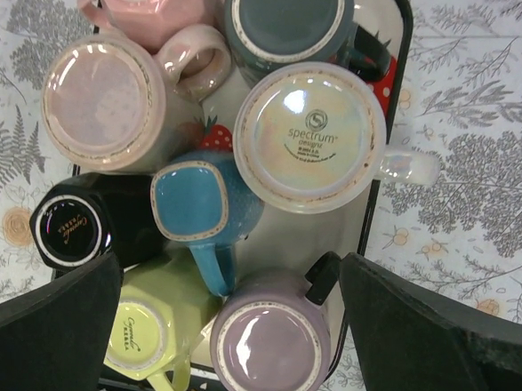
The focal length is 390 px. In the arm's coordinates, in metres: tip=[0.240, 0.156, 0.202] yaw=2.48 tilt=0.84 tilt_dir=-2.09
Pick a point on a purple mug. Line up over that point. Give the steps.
Purple mug: pixel (270, 347)
Going straight down, the gripper lands at: (268, 223)
Gap right in the image ~ 0.007 m
Gap up in the image ~ -0.078 m
Image right, in the arm's axes = (cos(yaw), sin(yaw)) = (cos(2.48), sin(2.48)) = (-0.789, 0.614)
Image up, in the arm's axes = (-sin(yaw), cos(yaw)) = (-0.614, -0.789)
Move = gap right * image right + gap up * image up = 0.007 * (-0.789, 0.614) + (-0.078) * (-0.614, -0.789) = (0.042, 0.066) m
Target = tip + move = (0.240, 0.156) + (0.042, 0.066) = (0.282, 0.222) m
Distance to move = sqrt(0.042**2 + 0.066**2) = 0.078 m
Already lined up (within 0.02 m)? 0.078 >= 0.02, so no
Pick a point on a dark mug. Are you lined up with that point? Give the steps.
Dark mug: pixel (286, 31)
Going straight down, the gripper lands at: (268, 223)
Gap right in the image ~ 0.020 m
Gap up in the image ~ 0.129 m
Image right, in the arm's axes = (cos(yaw), sin(yaw)) = (cos(2.48), sin(2.48)) = (-0.789, 0.614)
Image up, in the arm's axes = (-sin(yaw), cos(yaw)) = (-0.614, -0.789)
Move = gap right * image right + gap up * image up = 0.020 * (-0.789, 0.614) + 0.129 * (-0.614, -0.789) = (-0.095, -0.090) m
Target = tip + move = (0.240, 0.156) + (-0.095, -0.090) = (0.145, 0.066) m
Distance to move = sqrt((-0.095)**2 + (-0.090)**2) = 0.131 m
Lined up (within 0.02 m)? 0.131 >= 0.02, so no
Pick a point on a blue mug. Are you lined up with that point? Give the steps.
Blue mug: pixel (207, 207)
Going straight down, the gripper lands at: (268, 223)
Gap right in the image ~ -0.030 m
Gap up in the image ~ 0.019 m
Image right, in the arm's axes = (cos(yaw), sin(yaw)) = (cos(2.48), sin(2.48)) = (-0.789, 0.614)
Image up, in the arm's axes = (-sin(yaw), cos(yaw)) = (-0.614, -0.789)
Move = gap right * image right + gap up * image up = -0.030 * (-0.789, 0.614) + 0.019 * (-0.614, -0.789) = (0.012, -0.033) m
Target = tip + move = (0.240, 0.156) + (0.012, -0.033) = (0.252, 0.123) m
Distance to move = sqrt(0.012**2 + (-0.033)**2) = 0.035 m
Lined up (within 0.02 m)? 0.035 >= 0.02, so no
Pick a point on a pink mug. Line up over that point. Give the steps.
Pink mug: pixel (150, 18)
Going straight down, the gripper lands at: (268, 223)
Gap right in the image ~ -0.063 m
Gap up in the image ~ 0.137 m
Image right, in the arm's axes = (cos(yaw), sin(yaw)) = (cos(2.48), sin(2.48)) = (-0.789, 0.614)
Image up, in the arm's axes = (-sin(yaw), cos(yaw)) = (-0.614, -0.789)
Move = gap right * image right + gap up * image up = -0.063 * (-0.789, 0.614) + 0.137 * (-0.614, -0.789) = (-0.034, -0.147) m
Target = tip + move = (0.240, 0.156) + (-0.034, -0.147) = (0.206, 0.009) m
Distance to move = sqrt((-0.034)**2 + (-0.147)**2) = 0.151 m
Already lined up (within 0.02 m)? 0.151 >= 0.02, so no
